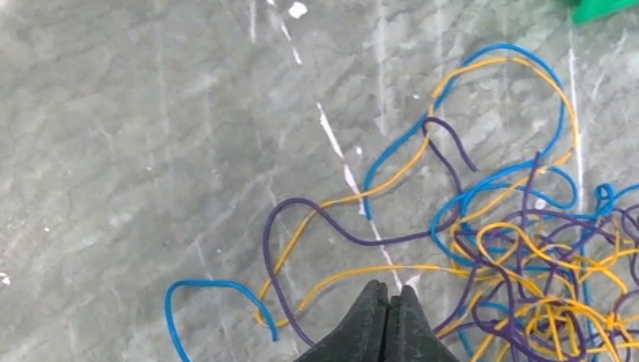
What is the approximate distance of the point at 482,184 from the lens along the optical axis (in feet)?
0.828

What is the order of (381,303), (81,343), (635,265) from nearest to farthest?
(381,303), (81,343), (635,265)

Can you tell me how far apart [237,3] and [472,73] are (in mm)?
106

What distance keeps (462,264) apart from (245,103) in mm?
117

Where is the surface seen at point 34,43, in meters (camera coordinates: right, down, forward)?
(-0.093, -0.045, 0.217)

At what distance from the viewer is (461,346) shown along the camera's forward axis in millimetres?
255

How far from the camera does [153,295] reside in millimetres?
221

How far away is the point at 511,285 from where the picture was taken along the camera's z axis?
256mm

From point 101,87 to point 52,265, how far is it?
6.4 cm

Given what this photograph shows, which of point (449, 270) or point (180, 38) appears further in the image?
point (449, 270)

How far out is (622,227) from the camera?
0.286 m

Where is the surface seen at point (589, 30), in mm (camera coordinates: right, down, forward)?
(139, -78, 287)

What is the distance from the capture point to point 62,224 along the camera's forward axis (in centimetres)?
21.5

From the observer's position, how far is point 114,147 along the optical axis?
221 millimetres

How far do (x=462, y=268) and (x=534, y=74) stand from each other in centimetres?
10.1

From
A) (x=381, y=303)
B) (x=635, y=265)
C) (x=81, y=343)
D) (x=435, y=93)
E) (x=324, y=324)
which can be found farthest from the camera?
(x=635, y=265)

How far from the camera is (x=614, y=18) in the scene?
0.292 meters

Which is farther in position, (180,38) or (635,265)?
(635,265)

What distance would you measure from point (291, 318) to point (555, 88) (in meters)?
0.169

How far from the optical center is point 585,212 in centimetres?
28.1

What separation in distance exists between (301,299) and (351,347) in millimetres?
141

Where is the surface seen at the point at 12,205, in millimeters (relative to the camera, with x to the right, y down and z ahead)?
(-100, 9, 211)

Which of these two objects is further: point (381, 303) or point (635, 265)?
point (635, 265)
